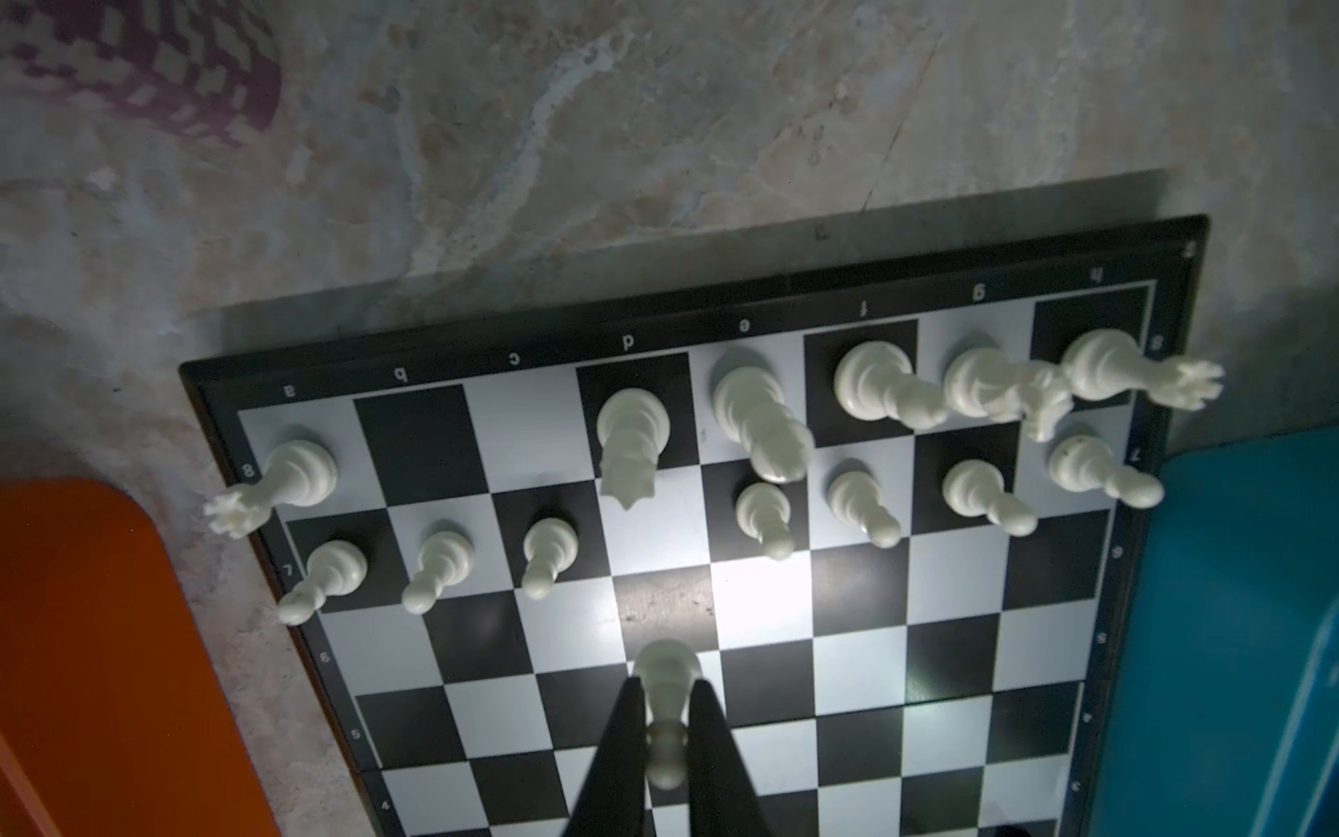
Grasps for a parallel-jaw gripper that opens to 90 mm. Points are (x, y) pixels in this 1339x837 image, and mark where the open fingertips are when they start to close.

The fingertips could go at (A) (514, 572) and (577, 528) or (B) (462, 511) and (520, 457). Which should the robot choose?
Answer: A

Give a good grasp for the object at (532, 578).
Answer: [[506, 529], [593, 559]]

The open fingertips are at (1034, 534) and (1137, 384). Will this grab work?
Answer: No

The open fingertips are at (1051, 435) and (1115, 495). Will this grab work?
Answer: Yes

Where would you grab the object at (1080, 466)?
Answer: [[1063, 504], [1104, 422]]

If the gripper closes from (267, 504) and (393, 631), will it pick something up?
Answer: No

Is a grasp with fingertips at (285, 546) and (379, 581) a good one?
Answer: Yes

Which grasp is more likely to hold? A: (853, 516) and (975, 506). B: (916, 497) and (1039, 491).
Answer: B

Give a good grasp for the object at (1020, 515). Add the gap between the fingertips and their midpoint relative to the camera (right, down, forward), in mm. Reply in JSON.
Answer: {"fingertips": [[925, 502], [1033, 471]], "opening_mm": 31, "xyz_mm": [92, 15, 136]}

